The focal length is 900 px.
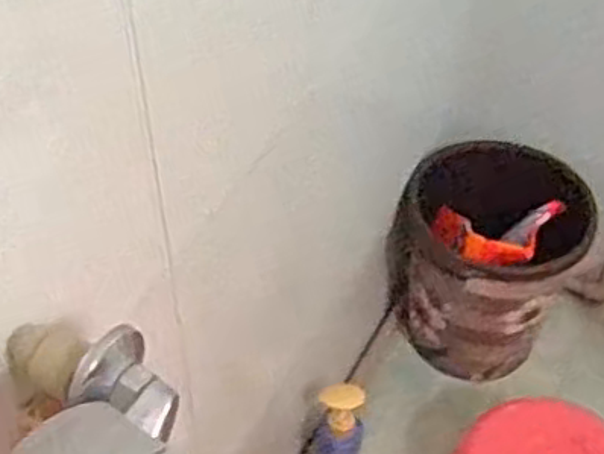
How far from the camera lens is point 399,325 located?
146.4cm

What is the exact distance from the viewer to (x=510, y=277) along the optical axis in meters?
1.260

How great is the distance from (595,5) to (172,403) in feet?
3.888

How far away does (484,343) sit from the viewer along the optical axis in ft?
4.393

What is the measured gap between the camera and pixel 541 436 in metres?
1.186

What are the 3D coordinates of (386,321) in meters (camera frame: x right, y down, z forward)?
(0.140, 0.156, 1.492)

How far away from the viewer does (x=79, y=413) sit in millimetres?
407

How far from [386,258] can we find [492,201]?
0.656 ft

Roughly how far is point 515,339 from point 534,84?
0.477 metres

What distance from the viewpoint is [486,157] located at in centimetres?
135.4

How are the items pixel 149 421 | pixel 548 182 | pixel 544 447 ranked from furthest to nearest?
pixel 548 182 → pixel 544 447 → pixel 149 421

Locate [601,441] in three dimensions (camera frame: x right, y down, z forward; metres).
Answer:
(0.397, 0.284, 1.191)

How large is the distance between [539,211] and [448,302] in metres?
0.204

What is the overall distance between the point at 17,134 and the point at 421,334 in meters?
0.960

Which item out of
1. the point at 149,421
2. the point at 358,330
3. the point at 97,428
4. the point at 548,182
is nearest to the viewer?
the point at 97,428

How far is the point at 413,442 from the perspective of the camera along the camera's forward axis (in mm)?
1329

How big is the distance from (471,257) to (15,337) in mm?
827

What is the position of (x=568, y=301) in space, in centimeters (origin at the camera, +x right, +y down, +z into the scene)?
(45.4, 12.7, 154.1)

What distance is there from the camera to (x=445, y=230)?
131.2 centimetres

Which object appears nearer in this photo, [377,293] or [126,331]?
[126,331]

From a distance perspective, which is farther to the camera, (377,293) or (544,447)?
(377,293)

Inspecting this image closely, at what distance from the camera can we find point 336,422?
48.21 inches
